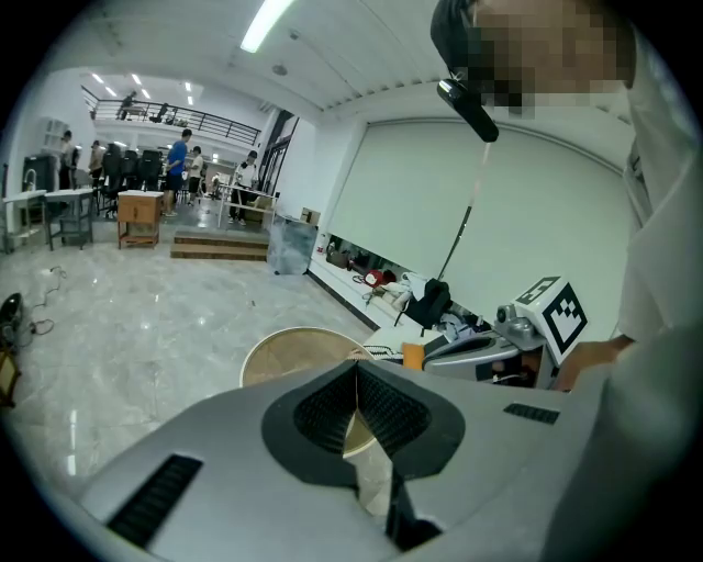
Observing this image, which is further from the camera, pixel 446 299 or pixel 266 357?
pixel 446 299

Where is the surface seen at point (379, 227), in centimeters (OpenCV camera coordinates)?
(33.4, -62.7, 195.7)

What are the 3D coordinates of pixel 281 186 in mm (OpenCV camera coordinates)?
(-1543, -2050, 3210)

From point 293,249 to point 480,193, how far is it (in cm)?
229.2

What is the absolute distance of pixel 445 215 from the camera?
146.9 cm

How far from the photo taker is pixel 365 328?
5.838 ft

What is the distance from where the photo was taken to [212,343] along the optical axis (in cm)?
91.0

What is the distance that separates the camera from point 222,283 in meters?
1.54

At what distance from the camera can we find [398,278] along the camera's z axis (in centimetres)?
213.5

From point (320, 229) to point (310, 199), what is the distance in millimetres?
645

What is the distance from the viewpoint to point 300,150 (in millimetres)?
2801

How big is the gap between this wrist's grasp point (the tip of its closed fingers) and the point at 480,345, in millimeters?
166

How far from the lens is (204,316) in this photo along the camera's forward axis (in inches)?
41.93

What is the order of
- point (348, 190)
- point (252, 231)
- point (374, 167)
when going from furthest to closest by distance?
1. point (252, 231)
2. point (348, 190)
3. point (374, 167)

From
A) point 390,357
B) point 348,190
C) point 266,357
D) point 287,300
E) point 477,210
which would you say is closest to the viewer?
point 266,357

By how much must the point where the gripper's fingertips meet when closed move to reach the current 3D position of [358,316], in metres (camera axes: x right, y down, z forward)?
(0.069, 0.389, 1.807)

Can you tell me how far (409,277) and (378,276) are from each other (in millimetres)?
449

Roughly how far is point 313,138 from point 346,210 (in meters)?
1.81

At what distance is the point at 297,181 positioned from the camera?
9.282 ft

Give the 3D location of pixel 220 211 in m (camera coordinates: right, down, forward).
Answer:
(-2.261, -1.167, 2.293)

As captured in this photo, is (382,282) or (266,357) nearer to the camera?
(266,357)

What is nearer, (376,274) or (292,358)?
(292,358)

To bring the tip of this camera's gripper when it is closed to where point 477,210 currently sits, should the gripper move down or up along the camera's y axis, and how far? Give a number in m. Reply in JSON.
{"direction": "up", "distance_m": 0.696}

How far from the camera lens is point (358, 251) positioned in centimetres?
256.0

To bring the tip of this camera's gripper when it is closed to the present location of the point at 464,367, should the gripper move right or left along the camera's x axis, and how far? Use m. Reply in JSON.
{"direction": "right", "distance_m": 0.105}

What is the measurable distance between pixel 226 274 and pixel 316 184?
1.89m

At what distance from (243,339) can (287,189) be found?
3.09 metres
